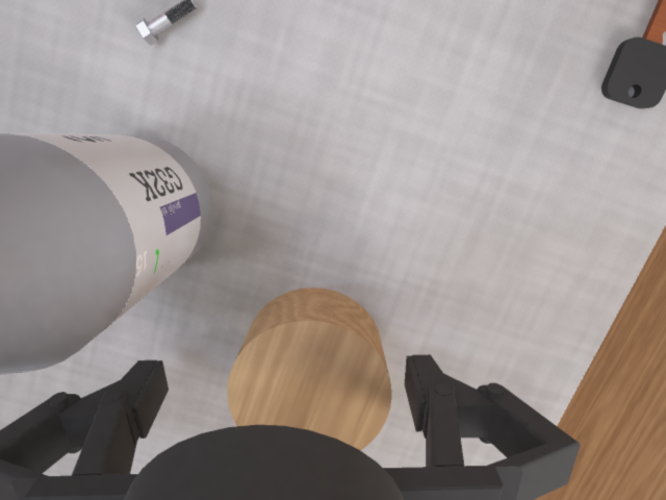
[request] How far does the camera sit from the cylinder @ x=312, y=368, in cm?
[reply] 12.9
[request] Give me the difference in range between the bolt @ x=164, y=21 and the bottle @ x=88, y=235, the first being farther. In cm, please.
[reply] 5.1
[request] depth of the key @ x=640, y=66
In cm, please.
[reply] 13.0
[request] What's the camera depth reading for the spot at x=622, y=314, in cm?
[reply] 54.2
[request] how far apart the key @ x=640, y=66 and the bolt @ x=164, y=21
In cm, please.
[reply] 14.5
